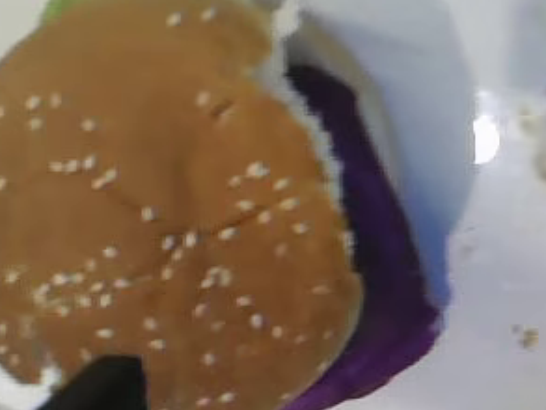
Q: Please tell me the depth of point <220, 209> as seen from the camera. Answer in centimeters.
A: 15.6 centimeters.
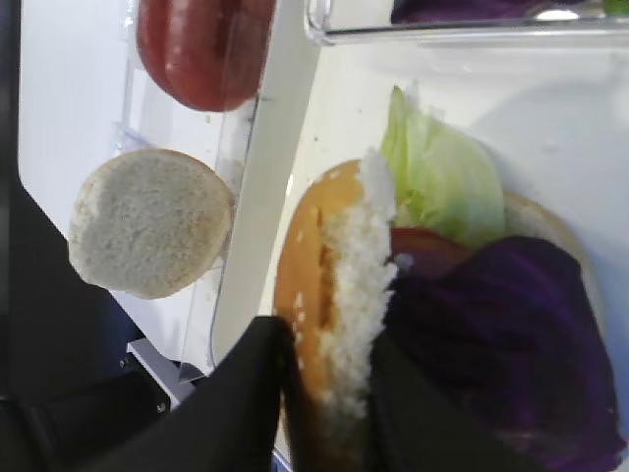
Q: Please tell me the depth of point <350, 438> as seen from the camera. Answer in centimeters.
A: 8.3 centimeters.
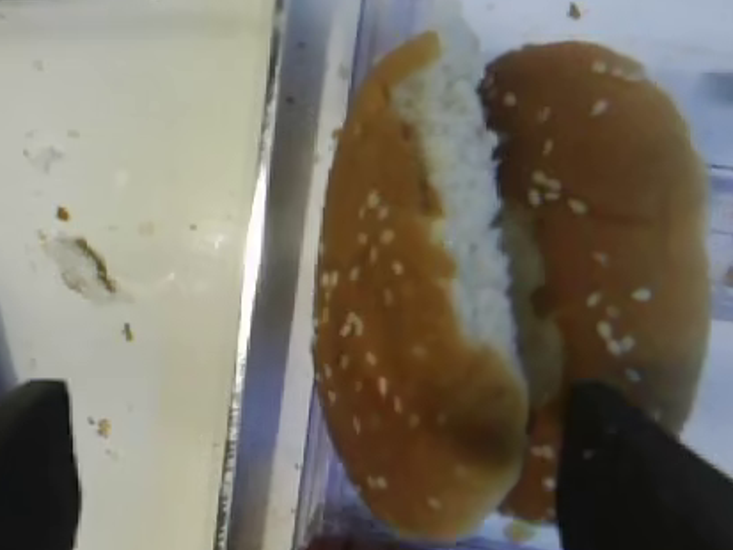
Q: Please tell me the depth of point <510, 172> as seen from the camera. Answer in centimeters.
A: 14.3 centimeters.
